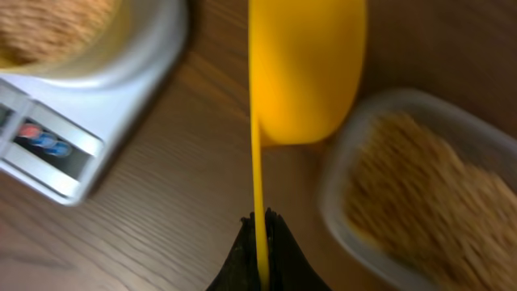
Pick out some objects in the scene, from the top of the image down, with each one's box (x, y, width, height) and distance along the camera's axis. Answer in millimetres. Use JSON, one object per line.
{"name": "white kitchen scale", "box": [0, 0, 187, 205], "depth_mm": 210}
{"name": "yellow bowl", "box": [0, 0, 131, 78], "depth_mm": 185}
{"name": "clear plastic container", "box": [319, 89, 198, 202], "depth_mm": 182}

